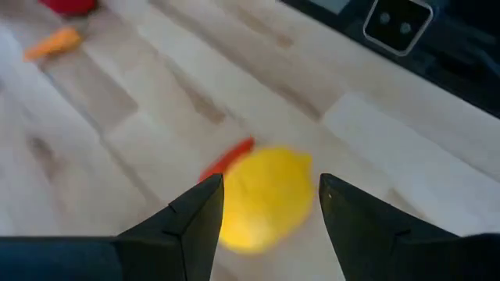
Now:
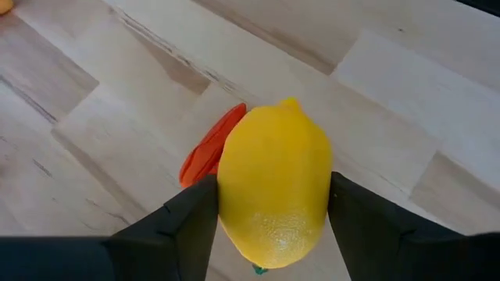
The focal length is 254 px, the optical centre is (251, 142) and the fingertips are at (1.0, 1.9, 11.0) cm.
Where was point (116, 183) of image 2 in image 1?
[147, 185]
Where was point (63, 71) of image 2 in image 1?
[113, 94]
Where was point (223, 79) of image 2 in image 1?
[236, 114]
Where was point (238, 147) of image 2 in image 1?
[245, 175]
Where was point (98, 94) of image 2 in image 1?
[138, 116]
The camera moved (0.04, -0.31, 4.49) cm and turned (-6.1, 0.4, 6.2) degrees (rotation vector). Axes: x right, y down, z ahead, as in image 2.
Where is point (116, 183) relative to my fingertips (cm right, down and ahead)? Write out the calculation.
Same point in image 1: (147, 185)
Lens distortion: small
Corrected for the turn = (147, 185) rotated by (6.1, -0.4, -6.2) degrees = (150, 169)
Disparity in x = 150 - 116 = 34 px
Pixels from centre = 150 - 251 = -101 px
Depth = (focal length * move right - pixels from centre * move ahead) / disparity = (254 * 0.04 - (-101) * 4.49) / 34 = (10.16 - (-453.49)) / 34 = 463.65 / 34 = 13.6 cm
Right of the camera = (x - centre x) * depth / focal length = (116 - 251) * 13.6 / 254 = -7.2 cm
Down from the camera = (y - centre y) * depth / focal length = (183 - 142) * 13.6 / 254 = 2.2 cm
From the fingertips = (right, down, depth) - fingertips = (-7.2, 2.2, 13.6) - (1.0, 1.9, 11.0) = (-8.2, 0.3, 2.6) cm
If I closed now, would that point be between the fingertips? no
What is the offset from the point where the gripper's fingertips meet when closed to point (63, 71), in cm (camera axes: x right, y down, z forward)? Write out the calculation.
Same point in image 1: (113, 94)
Lens distortion: small
Corrected for the turn = (113, 94) rotated by (6.1, -0.4, -6.2) degrees = (101, 81)
Disparity in x = 101 - 63 = 38 px
Pixels from centre = 101 - 251 = -150 px
Depth = (focal length * move right - pixels from centre * move ahead) / disparity = (254 * 0.04 - (-150) * 4.49) / 38 = (10.16 - (-673.5)) / 38 = 683.66 / 38 = 18.0 cm
Right of the camera ≈ -13.5 cm
Down from the camera ≈ -5.1 cm
From the fingertips = (right, down, depth) - fingertips = (-13.5, -5.1, 18.0) - (1.0, 1.9, 11.0) = (-14.5, -7.0, 7.0) cm
If I closed now, would that point be between the fingertips? no
